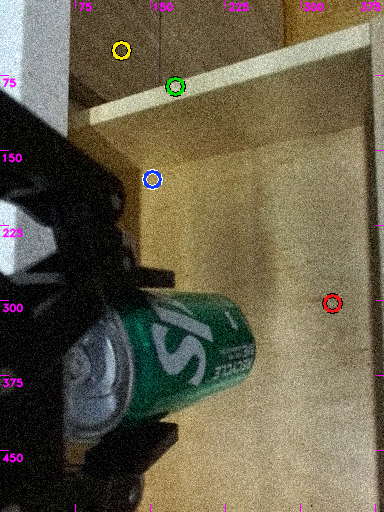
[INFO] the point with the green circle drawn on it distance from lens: 25.7 cm.
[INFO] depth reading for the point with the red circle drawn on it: 28.0 cm.
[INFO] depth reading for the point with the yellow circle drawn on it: 36.7 cm.
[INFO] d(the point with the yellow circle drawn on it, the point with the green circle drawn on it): 14.5 cm.
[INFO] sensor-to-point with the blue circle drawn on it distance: 36.5 cm.
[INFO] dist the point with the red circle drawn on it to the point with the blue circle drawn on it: 19.2 cm.
